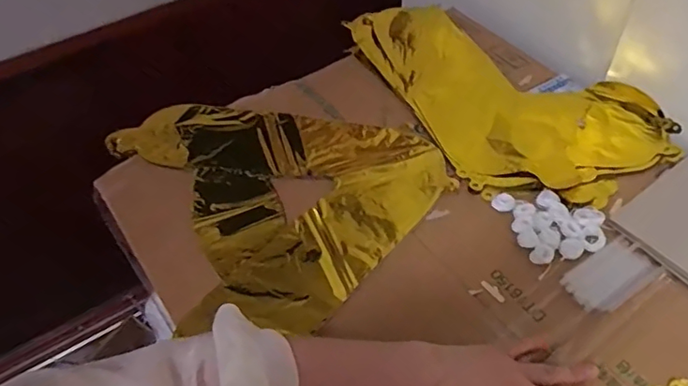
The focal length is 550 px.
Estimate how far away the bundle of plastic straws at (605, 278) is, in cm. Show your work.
Edges: (577, 302), (641, 253)
Actual span ≈ 7.7 cm
Apparent span = sqrt((641 - 577)^2 + (302 - 253)^2) = 81 px
Depth = focal length * actual span / apparent span = 550 * 7.7 / 81 = 52.3 cm
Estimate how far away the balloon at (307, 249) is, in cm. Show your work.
Edges: (113, 154), (437, 148)
Actual span ≈ 35.5 cm
Apparent span = sqrt((437 - 113)^2 + (154 - 148)^2) = 324 px
Depth = focal length * actual span / apparent span = 550 * 35.5 / 324 = 60.3 cm
